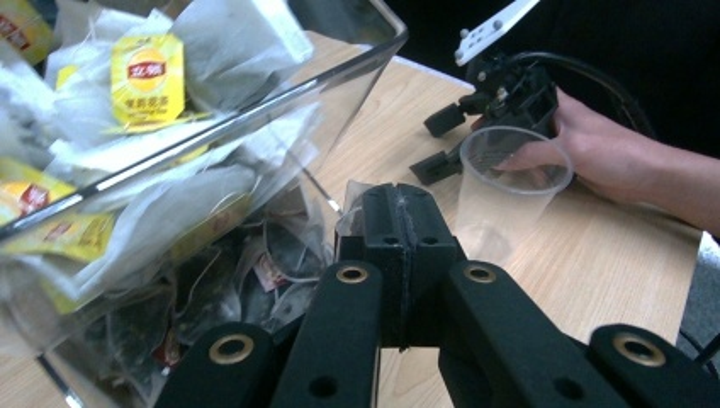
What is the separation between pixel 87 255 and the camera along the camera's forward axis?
9.6cm

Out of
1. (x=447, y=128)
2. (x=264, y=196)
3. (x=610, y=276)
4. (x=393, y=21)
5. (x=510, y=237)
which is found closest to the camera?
(x=393, y=21)

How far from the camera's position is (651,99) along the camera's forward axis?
1001 millimetres

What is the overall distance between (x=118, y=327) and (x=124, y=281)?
6.0 centimetres

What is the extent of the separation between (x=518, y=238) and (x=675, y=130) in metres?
1.083

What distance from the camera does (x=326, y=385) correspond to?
51 millimetres

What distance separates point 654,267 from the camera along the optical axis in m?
0.292

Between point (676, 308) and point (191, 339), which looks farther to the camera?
point (676, 308)

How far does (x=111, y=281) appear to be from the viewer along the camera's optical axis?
10.3cm

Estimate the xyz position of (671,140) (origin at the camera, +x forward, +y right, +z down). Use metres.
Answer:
(1.027, 0.875, -0.180)

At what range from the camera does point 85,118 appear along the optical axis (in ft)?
0.443

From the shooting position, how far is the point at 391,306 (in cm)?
8.3

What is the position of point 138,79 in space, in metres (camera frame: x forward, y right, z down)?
(0.138, -0.084, -0.047)

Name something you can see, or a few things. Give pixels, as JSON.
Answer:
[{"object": "clear plastic cup", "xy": [510, 192]}]

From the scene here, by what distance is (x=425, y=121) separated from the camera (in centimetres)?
40.6

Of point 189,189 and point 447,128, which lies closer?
point 189,189

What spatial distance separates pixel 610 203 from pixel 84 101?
15.56 inches

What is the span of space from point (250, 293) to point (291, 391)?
138 mm
